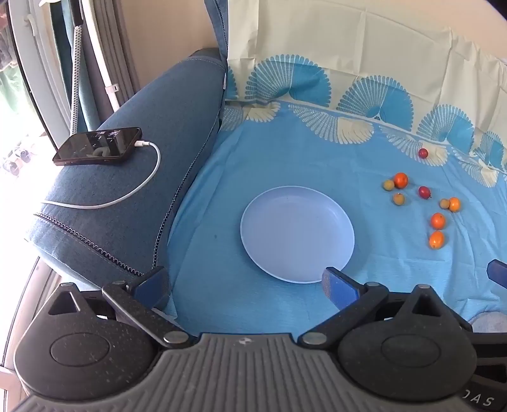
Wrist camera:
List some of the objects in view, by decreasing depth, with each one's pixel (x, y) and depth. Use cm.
1. red cherry tomato: [423, 153], 53.4 cm
2. small yellow-green fruit: [388, 185], 46.5 cm
3. orange tomato: [400, 180], 46.2 cm
4. red cherry tomato: [424, 192], 44.6 cm
5. small yellow-green fruit: [398, 199], 43.6 cm
6. small yellow-green fruit: [444, 203], 42.9 cm
7. light blue plate: [292, 233], 40.1 cm
8. orange tomato: [438, 221], 39.0 cm
9. orange tomato: [437, 239], 36.1 cm
10. black smartphone: [109, 146], 29.9 cm

